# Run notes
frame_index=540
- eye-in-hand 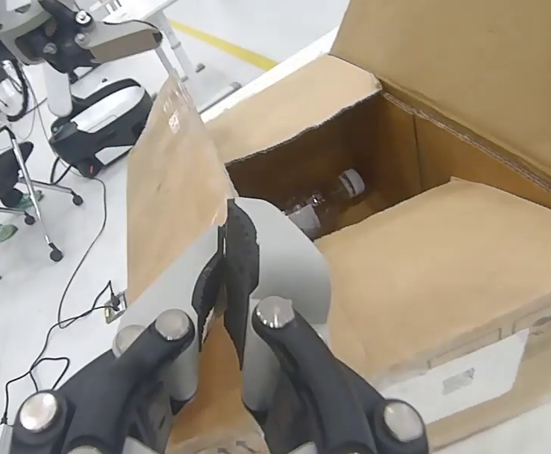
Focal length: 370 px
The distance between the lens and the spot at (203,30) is 3.42 m.
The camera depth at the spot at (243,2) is 3.49 m.
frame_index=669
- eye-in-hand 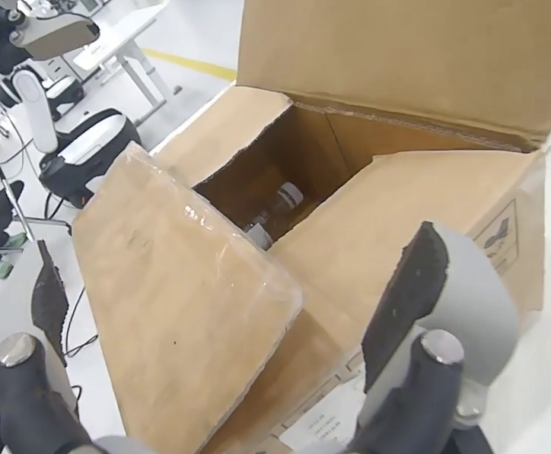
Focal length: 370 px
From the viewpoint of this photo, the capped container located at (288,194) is 0.44 m away.
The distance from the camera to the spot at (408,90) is 0.25 m.
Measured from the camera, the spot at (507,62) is 0.20 m away.
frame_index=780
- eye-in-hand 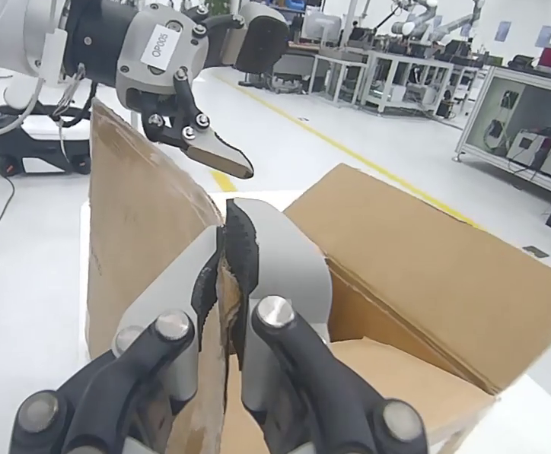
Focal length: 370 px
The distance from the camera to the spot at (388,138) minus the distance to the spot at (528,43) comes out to -1.29 m.
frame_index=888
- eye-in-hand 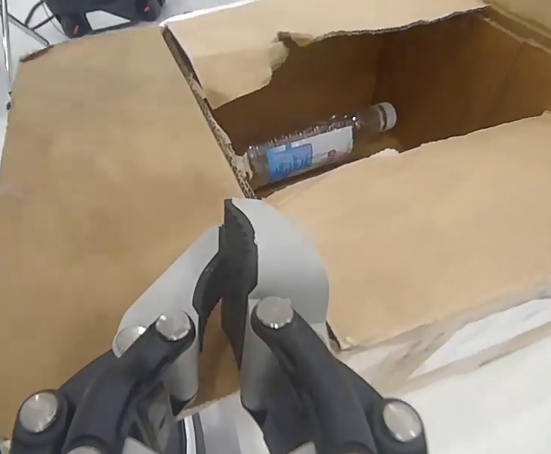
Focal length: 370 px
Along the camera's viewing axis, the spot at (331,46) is 0.37 m out.
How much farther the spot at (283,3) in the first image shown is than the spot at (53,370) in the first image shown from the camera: 1.76 m.
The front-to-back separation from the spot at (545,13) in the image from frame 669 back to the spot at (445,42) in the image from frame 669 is 0.04 m.
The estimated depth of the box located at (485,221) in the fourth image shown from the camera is 0.18 m.
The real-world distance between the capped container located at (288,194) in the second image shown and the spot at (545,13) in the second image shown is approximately 0.29 m.
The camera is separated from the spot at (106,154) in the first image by 2.17 m.
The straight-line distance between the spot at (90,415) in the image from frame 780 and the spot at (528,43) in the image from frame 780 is 6.80 m.
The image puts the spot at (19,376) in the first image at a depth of 1.27 m.
